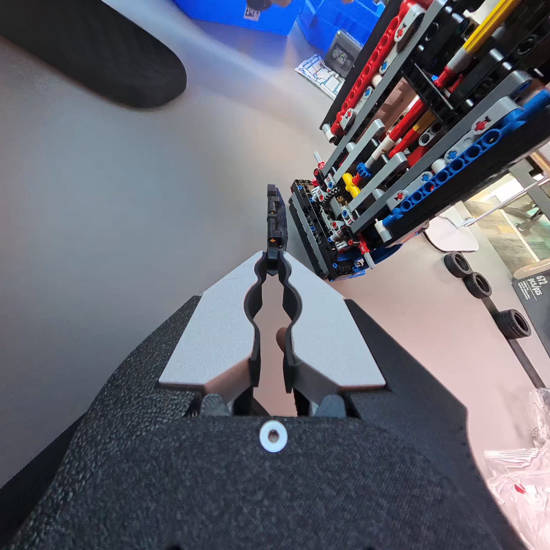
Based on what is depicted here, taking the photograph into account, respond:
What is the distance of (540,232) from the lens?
3085 mm

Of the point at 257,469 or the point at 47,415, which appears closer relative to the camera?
the point at 257,469

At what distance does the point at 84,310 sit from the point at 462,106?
251 millimetres

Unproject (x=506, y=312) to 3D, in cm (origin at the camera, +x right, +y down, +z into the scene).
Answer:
(35.2, 5.8, 35.1)

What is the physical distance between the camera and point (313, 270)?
250 mm

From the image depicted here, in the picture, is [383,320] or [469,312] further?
[469,312]

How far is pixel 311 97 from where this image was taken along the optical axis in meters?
0.439

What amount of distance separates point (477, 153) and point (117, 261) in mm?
233

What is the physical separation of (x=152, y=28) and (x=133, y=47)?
11.1 centimetres

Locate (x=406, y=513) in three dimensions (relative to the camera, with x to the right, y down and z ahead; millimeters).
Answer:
(23, 41, 40)

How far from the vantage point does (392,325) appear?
0.862 ft

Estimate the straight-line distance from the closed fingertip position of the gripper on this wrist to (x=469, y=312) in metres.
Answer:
0.351

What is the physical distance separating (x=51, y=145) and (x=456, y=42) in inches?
11.45

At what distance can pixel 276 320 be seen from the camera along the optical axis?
0.206m

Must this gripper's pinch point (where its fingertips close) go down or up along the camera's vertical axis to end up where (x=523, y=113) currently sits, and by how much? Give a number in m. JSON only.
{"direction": "up", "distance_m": 0.056}

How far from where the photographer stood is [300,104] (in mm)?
408

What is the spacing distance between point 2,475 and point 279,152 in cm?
36.4

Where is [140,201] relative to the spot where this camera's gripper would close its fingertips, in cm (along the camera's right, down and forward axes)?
(-11.7, -5.0, 4.9)

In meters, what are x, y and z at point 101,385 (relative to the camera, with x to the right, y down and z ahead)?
(-0.103, 0.066, 0.138)

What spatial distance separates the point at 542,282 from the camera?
1.331 feet

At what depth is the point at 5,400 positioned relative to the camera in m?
0.120

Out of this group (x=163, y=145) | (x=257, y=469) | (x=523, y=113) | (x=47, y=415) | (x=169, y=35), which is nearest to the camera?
(x=257, y=469)

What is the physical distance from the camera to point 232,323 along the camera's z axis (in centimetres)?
8.3

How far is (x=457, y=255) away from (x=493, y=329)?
12.3 cm

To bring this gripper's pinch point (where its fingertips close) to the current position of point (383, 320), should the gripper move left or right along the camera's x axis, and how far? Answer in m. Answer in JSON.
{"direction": "right", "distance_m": 0.123}

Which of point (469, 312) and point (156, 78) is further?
point (469, 312)

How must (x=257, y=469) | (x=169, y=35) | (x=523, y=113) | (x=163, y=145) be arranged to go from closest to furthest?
(x=257, y=469)
(x=523, y=113)
(x=163, y=145)
(x=169, y=35)
